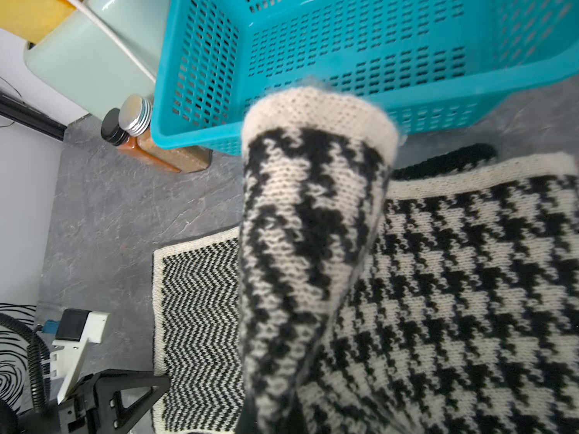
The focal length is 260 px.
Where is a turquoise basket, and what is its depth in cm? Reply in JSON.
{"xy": [434, 58], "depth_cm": 26.1}
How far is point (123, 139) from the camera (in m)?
0.330
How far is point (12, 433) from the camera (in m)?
0.257
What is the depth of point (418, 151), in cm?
25.5
